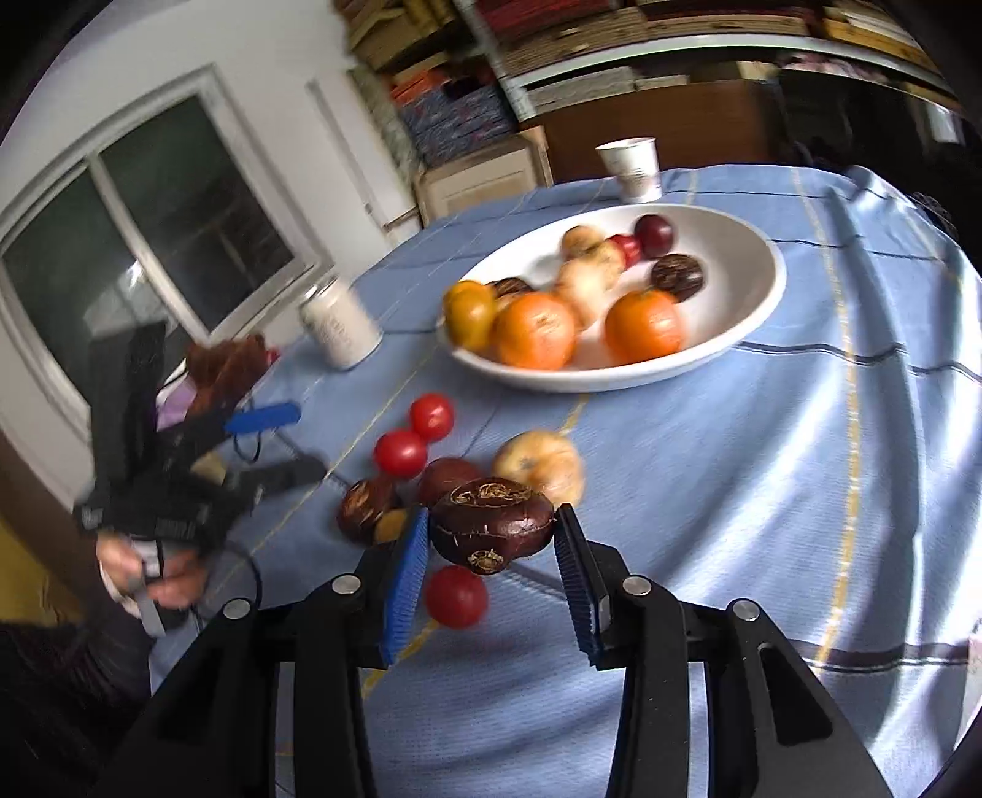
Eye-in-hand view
Ignore everything else; how wide is the dark fruit in cm?
Approximately 3.8cm.

how far is it the bowl at pixel (755, 306) to the dark fruit at pixel (491, 524)
[cm]
Approximately 17.5cm.

Does the dark fruit or the bowl sit farther from the camera?
The bowl.

